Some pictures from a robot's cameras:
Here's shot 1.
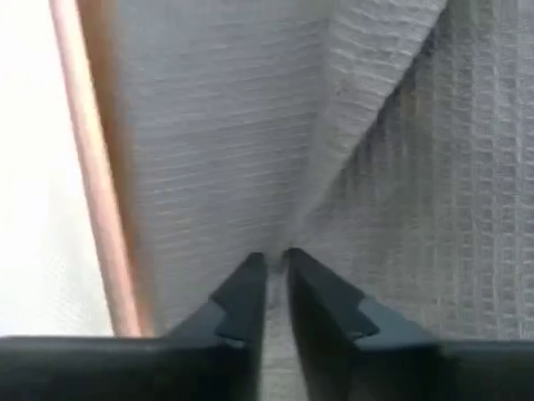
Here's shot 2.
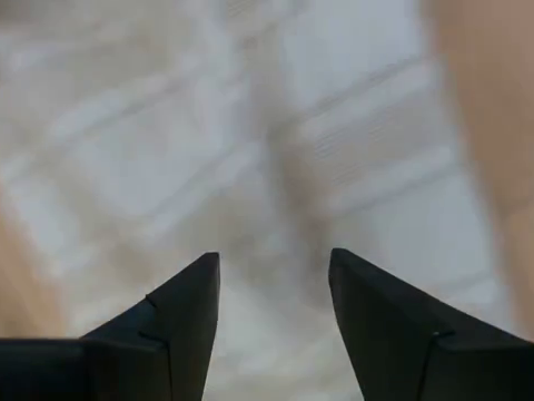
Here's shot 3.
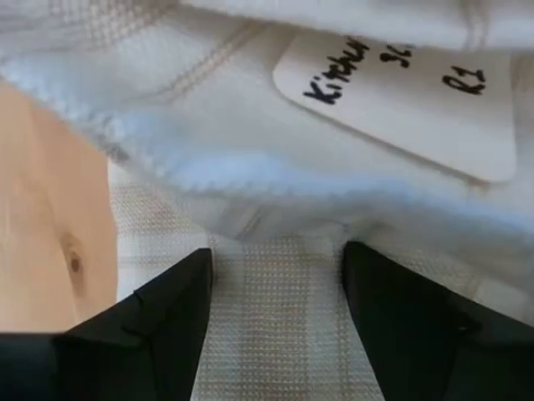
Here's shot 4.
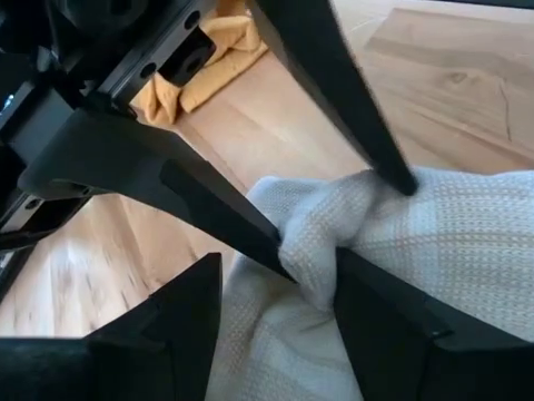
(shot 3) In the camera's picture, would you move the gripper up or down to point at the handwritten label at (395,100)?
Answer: Up in the wrist-cam view.
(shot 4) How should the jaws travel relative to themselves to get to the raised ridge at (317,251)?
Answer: 0.4 inches right, 0.3 inches up and 0.2 inches back in the hand's frame.
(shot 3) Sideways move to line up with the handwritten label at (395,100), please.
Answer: For the handwritten label at (395,100): 1.4 inches right.
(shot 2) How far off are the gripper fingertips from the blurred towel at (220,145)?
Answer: Distance is 2.7 inches.
